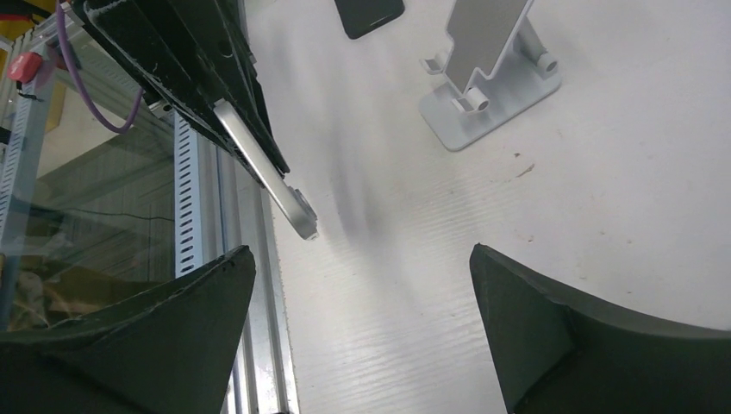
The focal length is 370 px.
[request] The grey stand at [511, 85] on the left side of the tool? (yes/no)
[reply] No
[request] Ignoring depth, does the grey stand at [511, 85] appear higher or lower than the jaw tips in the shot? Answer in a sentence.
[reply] The grey stand at [511, 85] is higher in the shot.
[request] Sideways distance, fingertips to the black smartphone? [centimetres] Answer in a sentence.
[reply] Lining my fingers up with the black smartphone takes a sideways move of 0.7 cm left.
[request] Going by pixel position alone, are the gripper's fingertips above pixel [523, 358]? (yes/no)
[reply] Yes.
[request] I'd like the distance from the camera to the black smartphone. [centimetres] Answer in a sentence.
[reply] The range from the camera to the black smartphone is 41.7 cm.
